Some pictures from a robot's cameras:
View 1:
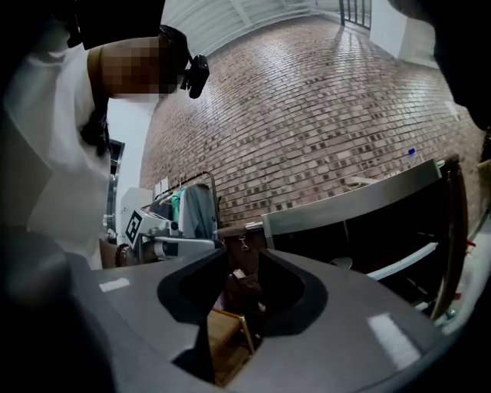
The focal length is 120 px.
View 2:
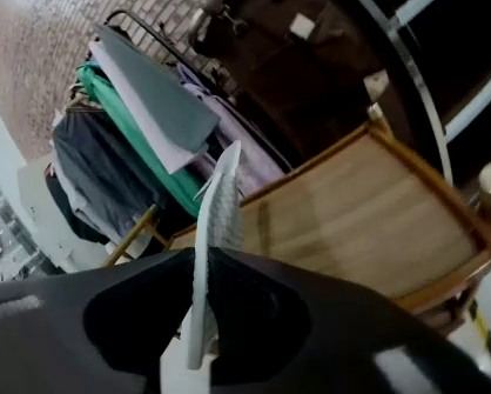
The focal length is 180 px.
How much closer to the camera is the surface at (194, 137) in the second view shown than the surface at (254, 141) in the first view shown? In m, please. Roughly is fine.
0.6

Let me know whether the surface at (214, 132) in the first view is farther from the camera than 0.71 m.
yep

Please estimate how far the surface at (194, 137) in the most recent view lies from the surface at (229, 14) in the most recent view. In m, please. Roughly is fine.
0.3

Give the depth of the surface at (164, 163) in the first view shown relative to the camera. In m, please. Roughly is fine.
1.7

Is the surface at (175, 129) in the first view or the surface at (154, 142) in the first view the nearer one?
surface at (175, 129) in the first view

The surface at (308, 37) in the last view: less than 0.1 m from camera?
nope

